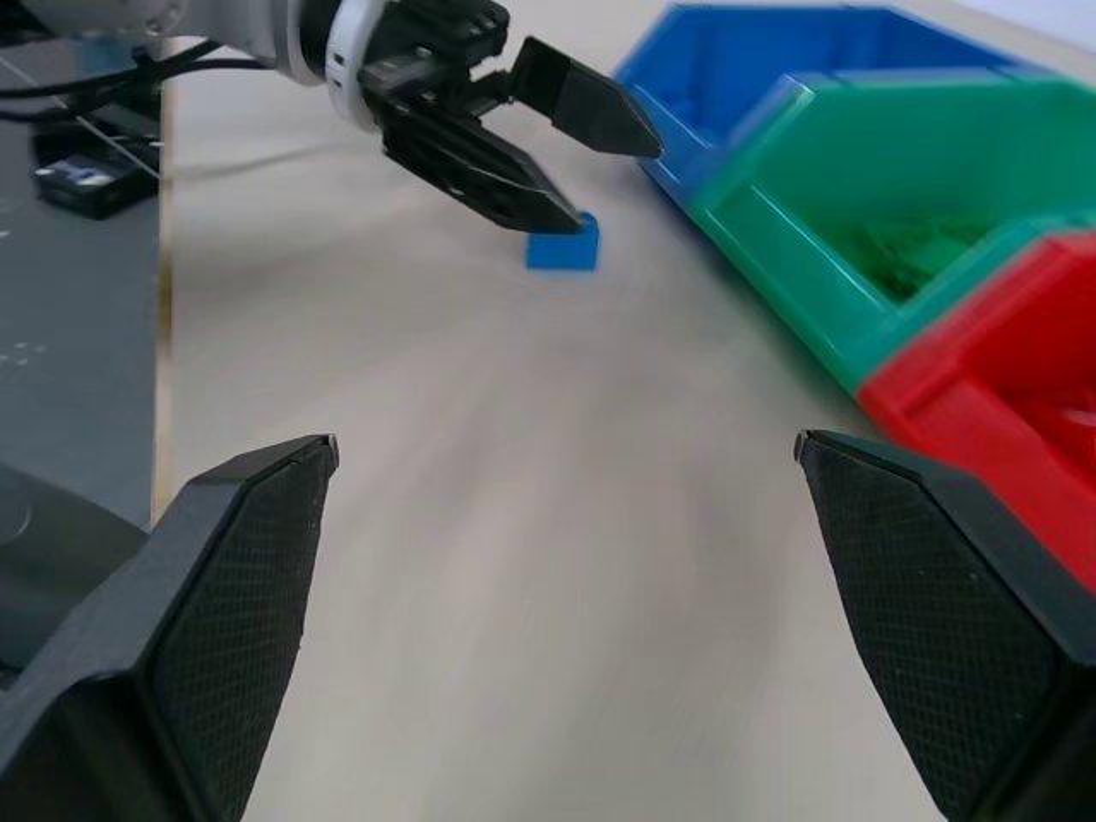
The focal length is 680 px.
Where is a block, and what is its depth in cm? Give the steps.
Position in the image: (562, 249)
Edge pixels: (526, 241), (601, 241)
Size in pixels = 601 - 526 = 75 px
Actual size ≈ 3.2 cm
Distance from the camera = focal length * actual size / size in pixels = 680 * 3.2 / 75 = 29.0 cm
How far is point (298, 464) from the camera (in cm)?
8.5
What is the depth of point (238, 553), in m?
0.07
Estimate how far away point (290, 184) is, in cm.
33.2
